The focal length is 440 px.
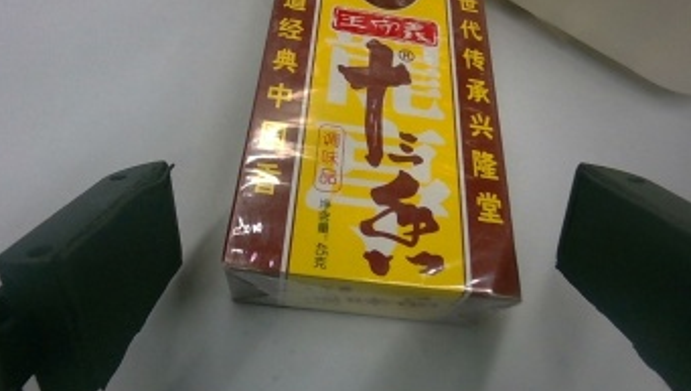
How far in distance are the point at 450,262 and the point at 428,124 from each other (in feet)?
0.111

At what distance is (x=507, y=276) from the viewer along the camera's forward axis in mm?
88

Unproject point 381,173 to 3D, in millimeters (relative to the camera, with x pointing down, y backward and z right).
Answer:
(-5, -95, 8)

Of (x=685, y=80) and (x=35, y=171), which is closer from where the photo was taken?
(x=35, y=171)

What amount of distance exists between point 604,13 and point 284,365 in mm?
143

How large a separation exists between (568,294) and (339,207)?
6.8cm

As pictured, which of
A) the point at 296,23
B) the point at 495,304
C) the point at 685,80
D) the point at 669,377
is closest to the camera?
the point at 669,377

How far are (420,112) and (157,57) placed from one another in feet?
0.264

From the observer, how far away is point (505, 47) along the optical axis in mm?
157

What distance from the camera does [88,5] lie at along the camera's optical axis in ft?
0.446

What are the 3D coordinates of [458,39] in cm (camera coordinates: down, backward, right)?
(-4.2, -11.9, 3.0)

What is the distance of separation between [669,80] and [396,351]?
0.428 feet

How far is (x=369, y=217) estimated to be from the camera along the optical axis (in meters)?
0.089

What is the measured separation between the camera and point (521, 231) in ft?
0.396

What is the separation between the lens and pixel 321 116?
0.326 feet

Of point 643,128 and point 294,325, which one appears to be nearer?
point 294,325

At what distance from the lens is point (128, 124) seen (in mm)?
118

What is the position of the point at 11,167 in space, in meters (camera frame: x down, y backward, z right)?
(-0.007, -0.107, -0.082)

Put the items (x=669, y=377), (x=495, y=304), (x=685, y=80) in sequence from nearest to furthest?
(x=669, y=377), (x=495, y=304), (x=685, y=80)

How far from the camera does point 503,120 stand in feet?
0.458

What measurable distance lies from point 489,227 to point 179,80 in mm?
95

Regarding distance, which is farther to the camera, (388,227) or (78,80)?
(78,80)

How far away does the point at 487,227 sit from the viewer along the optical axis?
0.303 feet
